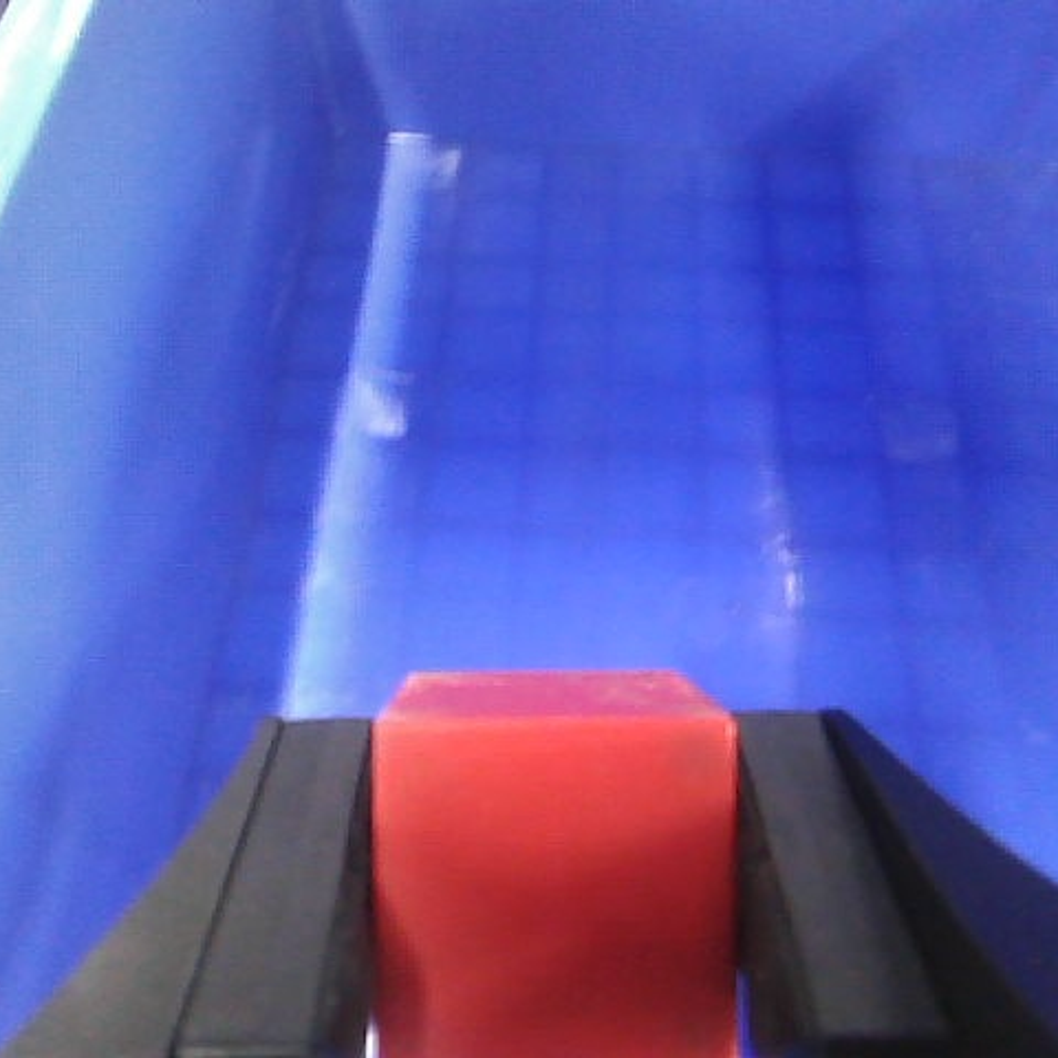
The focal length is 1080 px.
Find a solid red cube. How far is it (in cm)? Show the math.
Location: (558, 805)
Endpoints: (375, 865), (732, 865)
Size in pixels = 732 - 375 = 357 px
Physical size ≈ 3.2 cm
Depth = focal length · physical size / size in pixels = 1080 · 3.2 / 357 = 9.7 cm
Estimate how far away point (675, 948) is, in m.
0.10
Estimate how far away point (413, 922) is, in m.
0.10
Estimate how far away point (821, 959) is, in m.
0.08
